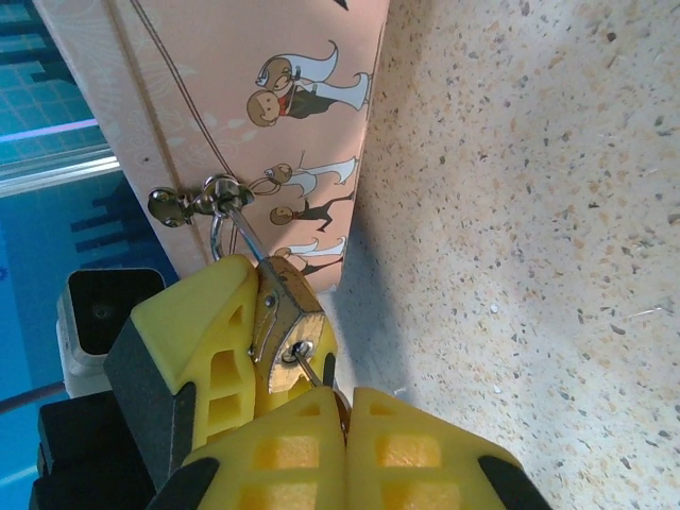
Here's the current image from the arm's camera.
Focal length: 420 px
From where this photo was taken, how far away is the padlock @ (279, 320)? 0.113 m
how far away is the hasp @ (201, 198) from the camera in this shot 0.138 m
Need depth of the key @ (310, 370) from the camera. 0.125 m
